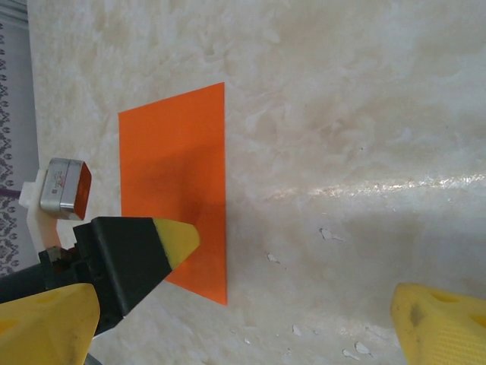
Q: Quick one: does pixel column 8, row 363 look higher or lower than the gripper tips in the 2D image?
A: lower
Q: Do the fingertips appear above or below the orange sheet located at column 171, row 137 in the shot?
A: below
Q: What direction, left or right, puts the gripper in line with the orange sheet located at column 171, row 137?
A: left
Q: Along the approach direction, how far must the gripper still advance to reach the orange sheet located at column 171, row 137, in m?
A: roughly 0.232 metres
